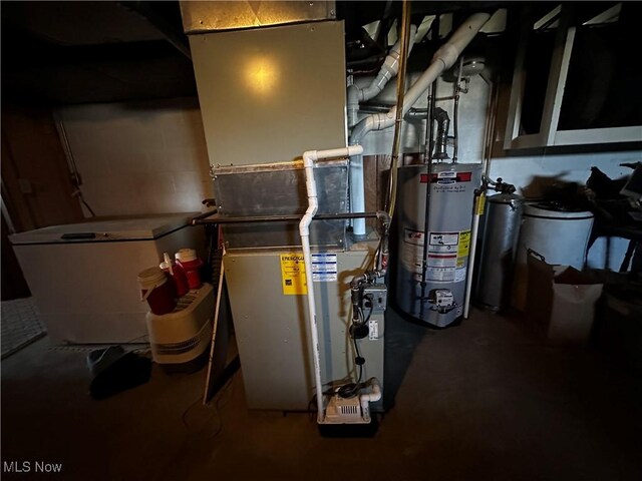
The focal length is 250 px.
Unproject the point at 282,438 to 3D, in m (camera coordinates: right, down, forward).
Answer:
(-0.19, 1.00, 1.24)

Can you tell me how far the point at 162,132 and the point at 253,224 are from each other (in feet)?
6.72

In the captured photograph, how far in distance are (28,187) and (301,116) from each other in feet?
10.5

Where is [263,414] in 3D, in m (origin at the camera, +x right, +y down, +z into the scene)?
(-0.32, 0.96, 1.36)

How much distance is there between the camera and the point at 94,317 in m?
1.90

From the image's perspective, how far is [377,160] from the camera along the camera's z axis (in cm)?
227

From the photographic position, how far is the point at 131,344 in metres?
1.95

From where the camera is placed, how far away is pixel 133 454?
1.21 m

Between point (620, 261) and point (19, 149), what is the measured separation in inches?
225

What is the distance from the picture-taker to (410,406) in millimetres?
1369

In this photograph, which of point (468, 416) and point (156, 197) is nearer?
point (468, 416)

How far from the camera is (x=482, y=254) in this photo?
2.11 m

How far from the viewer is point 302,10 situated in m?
0.88

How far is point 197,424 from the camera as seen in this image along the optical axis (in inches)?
52.4

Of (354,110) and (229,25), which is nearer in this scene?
(229,25)

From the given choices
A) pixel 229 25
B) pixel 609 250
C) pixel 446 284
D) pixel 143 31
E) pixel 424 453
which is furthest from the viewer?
pixel 609 250

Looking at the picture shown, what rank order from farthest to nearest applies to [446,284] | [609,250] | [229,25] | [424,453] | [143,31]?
1. [609,250]
2. [446,284]
3. [143,31]
4. [424,453]
5. [229,25]

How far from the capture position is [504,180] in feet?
7.47

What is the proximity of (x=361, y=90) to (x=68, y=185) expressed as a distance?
3.12 m

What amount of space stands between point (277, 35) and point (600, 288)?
231 centimetres

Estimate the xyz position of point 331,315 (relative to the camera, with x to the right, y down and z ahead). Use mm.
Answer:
(49, 349, 1151)

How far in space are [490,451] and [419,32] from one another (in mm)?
2776

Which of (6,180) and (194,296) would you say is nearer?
(194,296)
